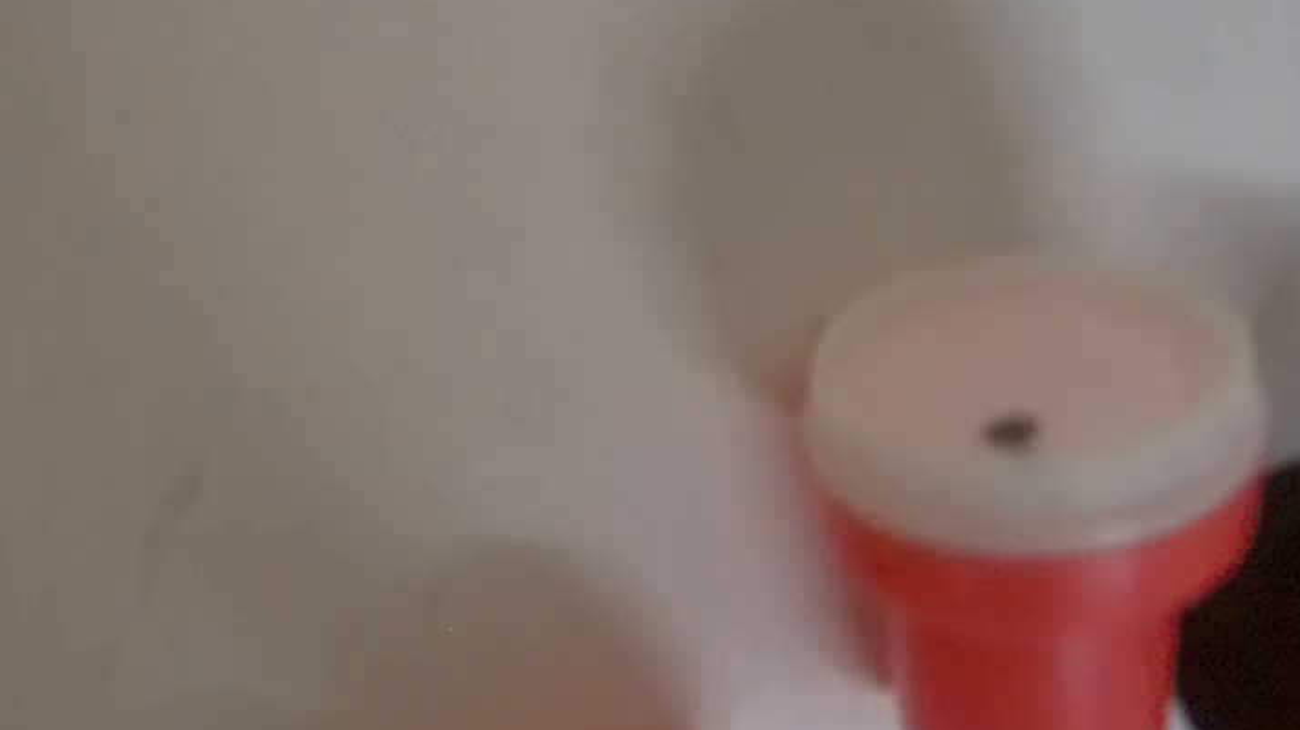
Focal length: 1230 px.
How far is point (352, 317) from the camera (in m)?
0.083
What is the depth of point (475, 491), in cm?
8.7
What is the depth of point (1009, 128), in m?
0.085
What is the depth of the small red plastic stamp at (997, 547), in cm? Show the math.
Actual size: about 2.3 cm
Edge pixels: (830, 524), (1222, 580)
Size in the image = sqrt((1222 - 830)^2 + (580 - 524)^2) = 396 px
Distance from the camera = focal length * actual size / size in the image = 1230 * 2.3 / 396 = 7.1 cm
